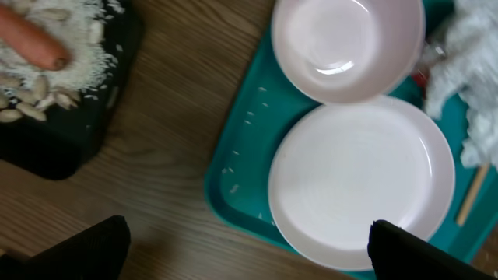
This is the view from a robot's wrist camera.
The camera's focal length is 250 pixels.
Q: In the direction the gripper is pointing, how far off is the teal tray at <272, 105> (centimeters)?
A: The teal tray at <272, 105> is 17.6 centimeters ahead.
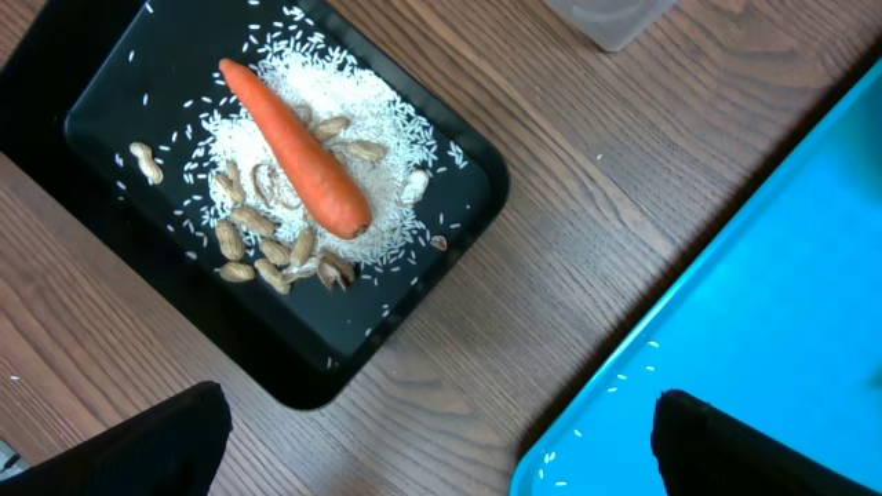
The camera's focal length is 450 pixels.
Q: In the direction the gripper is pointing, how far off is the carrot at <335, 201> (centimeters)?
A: The carrot at <335, 201> is 15.3 centimeters ahead.
